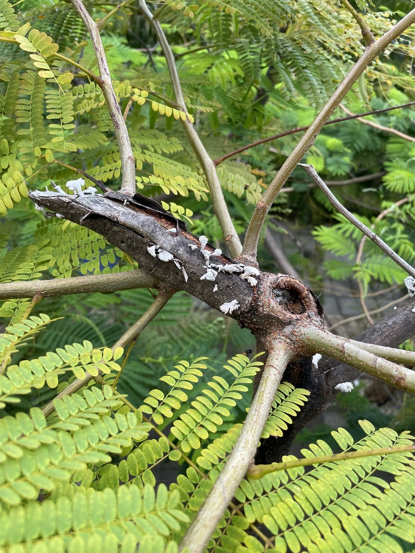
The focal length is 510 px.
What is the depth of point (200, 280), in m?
0.451
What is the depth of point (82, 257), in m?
0.529
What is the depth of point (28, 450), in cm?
31.5
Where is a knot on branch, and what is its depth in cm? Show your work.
Location: (284, 303)
Edge pixels: (253, 298), (322, 311)
Span in the image = √((322 − 253)² + (311 − 298)²) = 70 px
Physical span ≈ 6.5 cm
Depth = focal length × physical span ÷ span in the image = 510 × 6.5 ÷ 70 = 47.4 cm
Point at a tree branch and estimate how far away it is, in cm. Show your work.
Location: (118, 343)
Edge pixels: (44, 415), (171, 292)
Span in the image = √((171 − 44)² + (415 − 292)²) = 177 px
Physical span ≈ 15.7 cm
Depth = focal length × physical span ÷ span in the image = 510 × 15.7 ÷ 177 = 45.2 cm
